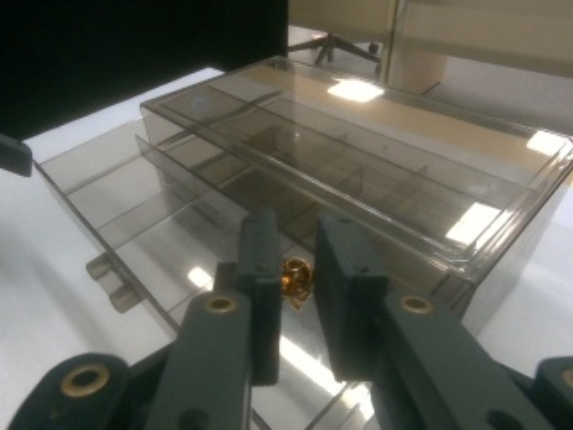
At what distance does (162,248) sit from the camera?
0.985 feet

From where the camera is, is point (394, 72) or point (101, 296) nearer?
point (101, 296)

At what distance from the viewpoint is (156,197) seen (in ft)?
1.046

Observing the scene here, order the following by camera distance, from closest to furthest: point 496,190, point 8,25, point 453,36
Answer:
point 496,190 < point 8,25 < point 453,36

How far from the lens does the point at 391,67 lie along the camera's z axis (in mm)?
1644

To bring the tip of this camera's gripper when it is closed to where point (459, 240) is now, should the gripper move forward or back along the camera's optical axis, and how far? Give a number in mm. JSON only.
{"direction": "forward", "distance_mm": 40}

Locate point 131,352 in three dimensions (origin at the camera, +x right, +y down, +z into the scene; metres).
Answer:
(-0.095, 0.084, 0.232)

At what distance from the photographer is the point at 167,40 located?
0.956 metres

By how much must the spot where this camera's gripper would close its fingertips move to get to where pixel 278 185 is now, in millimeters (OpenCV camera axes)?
(-5, -21, 84)

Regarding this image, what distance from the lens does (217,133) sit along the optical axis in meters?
0.227

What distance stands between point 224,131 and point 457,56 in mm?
1533

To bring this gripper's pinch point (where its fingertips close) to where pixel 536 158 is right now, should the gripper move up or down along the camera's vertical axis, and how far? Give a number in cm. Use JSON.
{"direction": "up", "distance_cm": 3.4}

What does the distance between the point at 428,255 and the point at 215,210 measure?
0.486 ft

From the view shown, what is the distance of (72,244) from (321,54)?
2.179 m

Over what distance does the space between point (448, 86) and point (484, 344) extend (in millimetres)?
2161

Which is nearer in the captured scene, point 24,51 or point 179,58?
point 24,51

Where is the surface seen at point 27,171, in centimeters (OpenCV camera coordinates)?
(-18.3, -3.1, 26.1)

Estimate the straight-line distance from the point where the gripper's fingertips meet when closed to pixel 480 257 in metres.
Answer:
0.077

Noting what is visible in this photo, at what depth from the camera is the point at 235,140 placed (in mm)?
219

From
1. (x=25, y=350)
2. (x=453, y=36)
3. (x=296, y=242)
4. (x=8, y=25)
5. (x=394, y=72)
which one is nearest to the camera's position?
(x=296, y=242)

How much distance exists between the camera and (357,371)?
78 mm

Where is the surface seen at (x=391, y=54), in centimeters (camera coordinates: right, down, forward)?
(42.2, -65.2, 161.1)

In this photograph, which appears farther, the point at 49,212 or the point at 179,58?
the point at 179,58

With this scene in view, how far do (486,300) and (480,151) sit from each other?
0.075 metres

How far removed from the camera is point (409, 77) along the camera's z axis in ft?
5.686

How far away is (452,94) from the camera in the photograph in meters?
2.065
